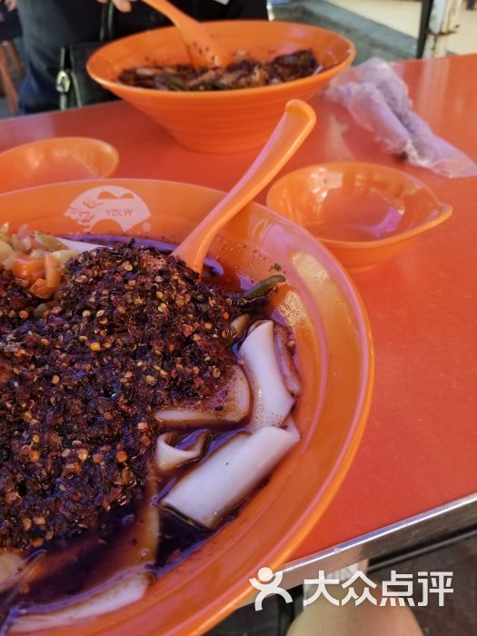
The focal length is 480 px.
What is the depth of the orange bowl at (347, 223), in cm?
33.0
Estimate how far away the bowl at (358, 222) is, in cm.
33.0
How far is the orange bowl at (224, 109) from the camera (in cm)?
48.3
